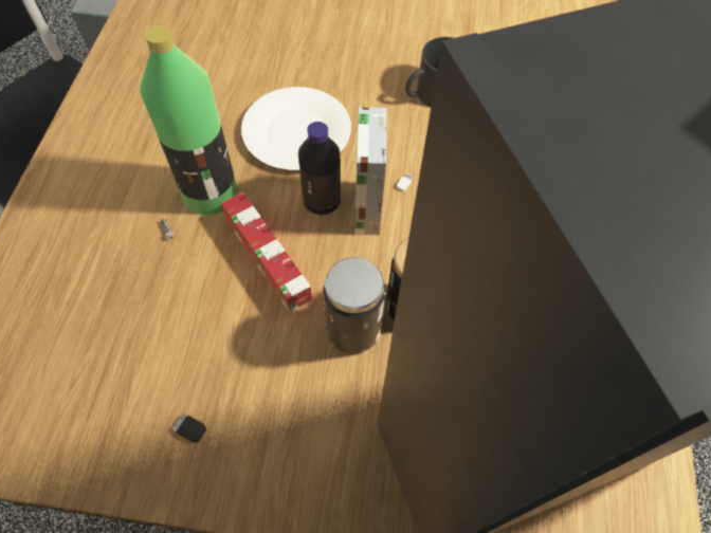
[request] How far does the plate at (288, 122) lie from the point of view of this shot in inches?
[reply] 41
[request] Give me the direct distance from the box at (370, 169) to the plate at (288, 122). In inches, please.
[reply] 12
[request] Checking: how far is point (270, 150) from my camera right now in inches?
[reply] 40
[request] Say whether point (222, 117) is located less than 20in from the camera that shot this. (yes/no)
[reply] no
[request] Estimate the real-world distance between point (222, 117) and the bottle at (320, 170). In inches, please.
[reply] 12
